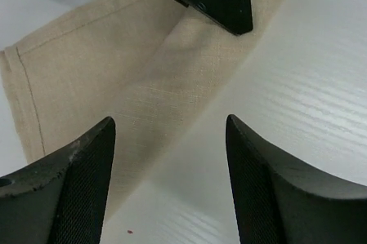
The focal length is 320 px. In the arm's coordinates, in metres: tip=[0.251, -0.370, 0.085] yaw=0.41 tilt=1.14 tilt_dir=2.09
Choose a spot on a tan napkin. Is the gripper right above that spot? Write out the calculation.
Tan napkin: pixel (110, 69)
Going straight down, the gripper lands at: (193, 135)
Gap right in the image ≈ -0.061 m
Gap up in the image ≈ 0.050 m
Image right, in the arm's axes = (cos(yaw), sin(yaw)) = (cos(0.41), sin(0.41)) = (0.917, 0.399)
Image up, in the arm's axes = (-sin(yaw), cos(yaw)) = (-0.399, 0.917)
Move = gap right · image right + gap up · image up = -0.061 · (0.917, 0.399) + 0.050 · (-0.399, 0.917) = (-0.076, 0.022) m
Goal = tip + move = (0.251, -0.370) + (-0.076, 0.022) = (0.175, -0.348) m
Distance to move = √((-0.076)² + 0.022²) = 0.079 m
Lined up (within 0.02 m)? 0.079 ≥ 0.02, so no
